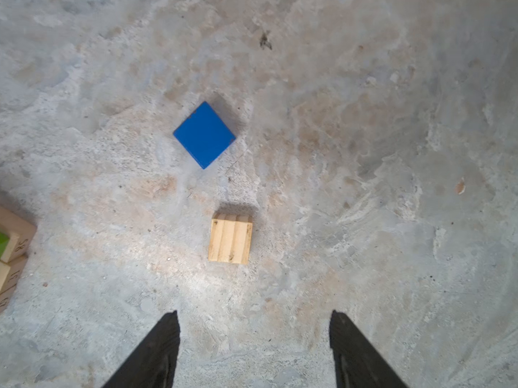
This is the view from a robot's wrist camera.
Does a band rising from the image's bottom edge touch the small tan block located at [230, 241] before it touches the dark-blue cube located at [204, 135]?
Yes

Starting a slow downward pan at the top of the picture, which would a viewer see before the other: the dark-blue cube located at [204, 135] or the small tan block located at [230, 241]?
The dark-blue cube

